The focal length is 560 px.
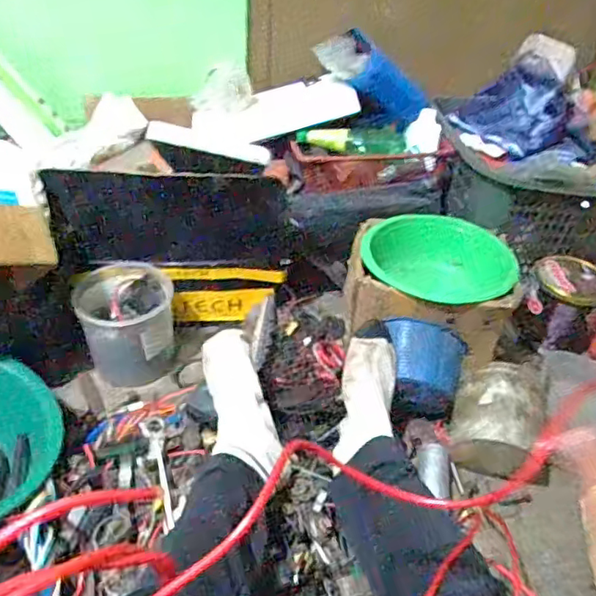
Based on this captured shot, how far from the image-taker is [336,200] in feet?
3.874

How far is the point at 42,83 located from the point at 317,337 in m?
0.837

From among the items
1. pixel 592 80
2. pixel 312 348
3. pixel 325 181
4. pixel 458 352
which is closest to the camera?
pixel 458 352

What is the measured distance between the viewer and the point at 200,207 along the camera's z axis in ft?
3.434

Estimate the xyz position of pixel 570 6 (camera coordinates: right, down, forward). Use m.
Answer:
(0.645, -0.690, 1.329)

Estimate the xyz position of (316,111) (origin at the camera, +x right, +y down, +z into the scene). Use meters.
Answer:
(0.037, -0.377, 1.136)

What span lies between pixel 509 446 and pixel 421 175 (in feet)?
1.999

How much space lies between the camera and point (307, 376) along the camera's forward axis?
1001mm

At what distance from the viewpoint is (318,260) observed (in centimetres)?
118.4

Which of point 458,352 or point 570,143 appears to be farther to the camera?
point 570,143

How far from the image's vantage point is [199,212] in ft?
3.443

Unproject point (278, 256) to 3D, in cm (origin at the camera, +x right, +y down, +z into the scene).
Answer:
(-3.9, -8.3, 111.0)

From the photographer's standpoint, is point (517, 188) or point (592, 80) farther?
point (592, 80)

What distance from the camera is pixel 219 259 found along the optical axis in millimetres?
1078

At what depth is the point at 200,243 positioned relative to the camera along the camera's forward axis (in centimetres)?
106.3

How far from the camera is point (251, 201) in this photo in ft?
3.523

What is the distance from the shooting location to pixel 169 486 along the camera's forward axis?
79.9cm

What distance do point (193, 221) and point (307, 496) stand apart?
532 mm

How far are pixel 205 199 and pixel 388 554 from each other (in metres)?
0.672

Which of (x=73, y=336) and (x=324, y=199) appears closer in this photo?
(x=73, y=336)

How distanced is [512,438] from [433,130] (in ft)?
2.153

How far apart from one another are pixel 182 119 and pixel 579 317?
2.946 ft

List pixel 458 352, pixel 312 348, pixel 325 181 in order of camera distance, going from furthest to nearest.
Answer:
pixel 325 181 > pixel 312 348 > pixel 458 352
